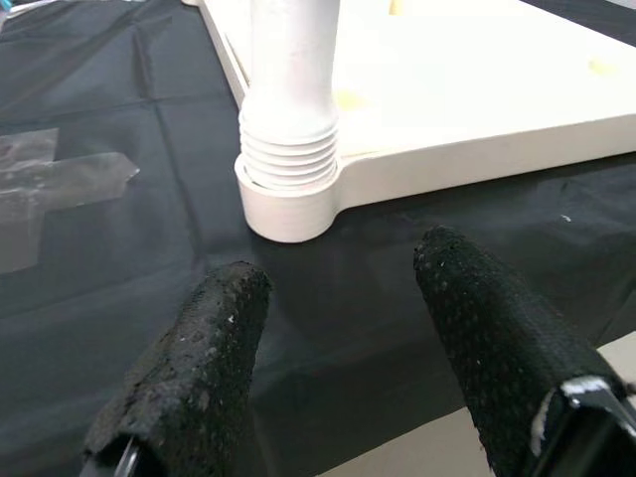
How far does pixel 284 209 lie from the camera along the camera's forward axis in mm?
225

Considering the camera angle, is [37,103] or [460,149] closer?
[460,149]

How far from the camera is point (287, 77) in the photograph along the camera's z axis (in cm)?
17.7

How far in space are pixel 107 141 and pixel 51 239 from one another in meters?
0.107

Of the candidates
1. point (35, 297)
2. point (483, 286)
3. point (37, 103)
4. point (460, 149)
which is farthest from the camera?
point (37, 103)

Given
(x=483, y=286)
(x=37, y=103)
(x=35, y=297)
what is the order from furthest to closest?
(x=37, y=103), (x=35, y=297), (x=483, y=286)

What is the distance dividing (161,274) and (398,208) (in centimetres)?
15.0

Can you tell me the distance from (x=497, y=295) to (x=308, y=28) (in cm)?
13.9

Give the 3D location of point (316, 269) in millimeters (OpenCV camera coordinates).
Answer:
(-3, 17, 227)

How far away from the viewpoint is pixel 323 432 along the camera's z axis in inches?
8.51

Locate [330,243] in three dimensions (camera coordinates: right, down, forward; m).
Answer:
(0.005, 0.003, 0.240)

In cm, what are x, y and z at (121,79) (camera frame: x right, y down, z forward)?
(-19.5, -15.5, 38.9)

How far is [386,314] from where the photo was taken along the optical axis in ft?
0.696

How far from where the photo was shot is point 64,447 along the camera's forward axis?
16.9 cm

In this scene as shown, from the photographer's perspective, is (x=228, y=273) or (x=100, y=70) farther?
(x=100, y=70)

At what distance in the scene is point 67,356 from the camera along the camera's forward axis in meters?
0.186

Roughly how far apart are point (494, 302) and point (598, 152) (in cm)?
30.9

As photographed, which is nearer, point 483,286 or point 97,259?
point 483,286

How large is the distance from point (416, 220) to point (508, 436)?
200mm

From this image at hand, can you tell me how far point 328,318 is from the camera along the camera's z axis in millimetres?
208

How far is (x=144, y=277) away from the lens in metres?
0.220

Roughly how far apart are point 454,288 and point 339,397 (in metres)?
0.146

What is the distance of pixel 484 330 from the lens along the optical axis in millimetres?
70
